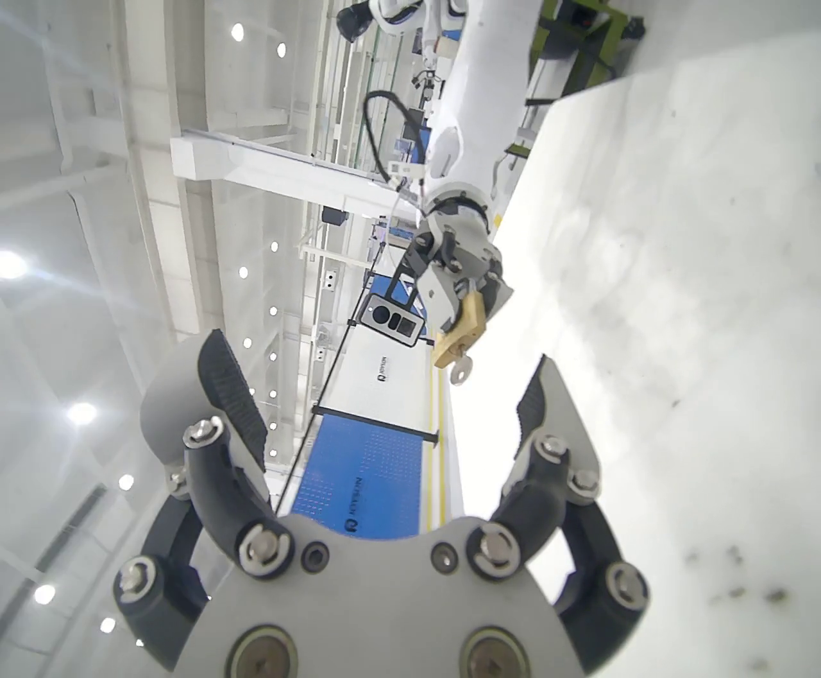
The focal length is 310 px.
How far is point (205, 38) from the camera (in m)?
2.943
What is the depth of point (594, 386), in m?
0.281
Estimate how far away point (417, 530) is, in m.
2.167
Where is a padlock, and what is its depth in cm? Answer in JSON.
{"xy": [462, 327], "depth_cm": 18.4}
